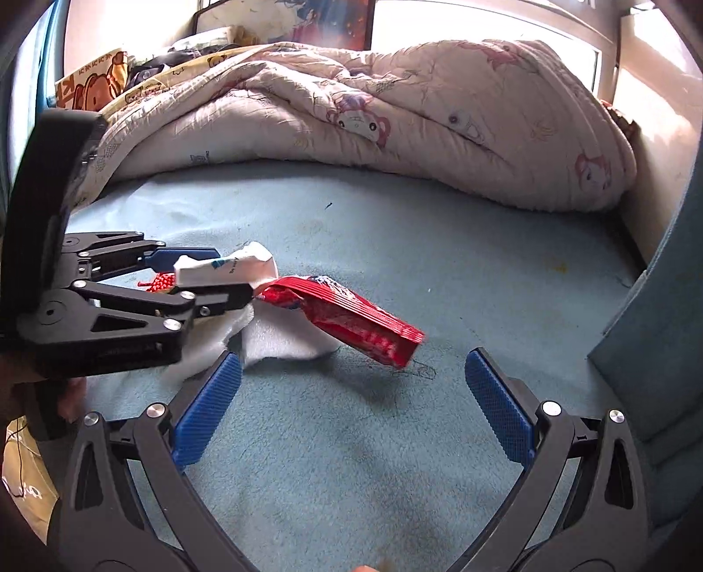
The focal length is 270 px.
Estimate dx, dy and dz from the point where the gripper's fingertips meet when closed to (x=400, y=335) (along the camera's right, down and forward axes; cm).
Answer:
(2.5, -0.5, 1.5)

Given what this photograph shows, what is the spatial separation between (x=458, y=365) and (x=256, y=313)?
0.146 m

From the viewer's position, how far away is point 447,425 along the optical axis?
13.5cm

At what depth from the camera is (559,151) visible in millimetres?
235

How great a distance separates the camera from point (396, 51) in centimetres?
35.6

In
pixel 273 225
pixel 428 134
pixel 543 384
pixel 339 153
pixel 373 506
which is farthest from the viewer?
pixel 339 153

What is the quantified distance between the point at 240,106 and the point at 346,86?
18.2 centimetres

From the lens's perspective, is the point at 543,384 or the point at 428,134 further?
the point at 428,134

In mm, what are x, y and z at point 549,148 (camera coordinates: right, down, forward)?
(241, -158, 238)

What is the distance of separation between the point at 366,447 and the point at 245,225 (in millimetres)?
247

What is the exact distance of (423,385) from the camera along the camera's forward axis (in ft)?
0.509

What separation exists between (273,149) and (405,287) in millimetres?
323

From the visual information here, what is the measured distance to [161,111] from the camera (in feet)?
1.108

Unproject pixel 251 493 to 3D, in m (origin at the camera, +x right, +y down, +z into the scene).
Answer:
(-0.054, 0.114, 0.101)

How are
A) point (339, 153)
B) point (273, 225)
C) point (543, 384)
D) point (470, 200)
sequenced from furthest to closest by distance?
point (339, 153)
point (470, 200)
point (273, 225)
point (543, 384)

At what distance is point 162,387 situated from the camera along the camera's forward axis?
0.139 m

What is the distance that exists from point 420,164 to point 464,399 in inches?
12.17

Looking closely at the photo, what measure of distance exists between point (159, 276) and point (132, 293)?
130 mm

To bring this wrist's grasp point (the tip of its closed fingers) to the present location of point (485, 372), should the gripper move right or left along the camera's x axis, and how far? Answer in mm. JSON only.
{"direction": "right", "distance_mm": 50}

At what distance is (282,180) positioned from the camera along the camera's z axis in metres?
0.368

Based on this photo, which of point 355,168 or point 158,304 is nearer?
point 158,304

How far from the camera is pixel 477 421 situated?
135 millimetres

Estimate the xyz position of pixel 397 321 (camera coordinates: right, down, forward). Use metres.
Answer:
(0.025, 0.025, 0.152)

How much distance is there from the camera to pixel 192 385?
80mm

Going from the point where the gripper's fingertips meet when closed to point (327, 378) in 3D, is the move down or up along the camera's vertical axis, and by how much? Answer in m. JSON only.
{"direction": "down", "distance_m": 0.025}

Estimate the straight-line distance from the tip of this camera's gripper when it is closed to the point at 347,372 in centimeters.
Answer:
3.9

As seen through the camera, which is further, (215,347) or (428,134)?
(428,134)
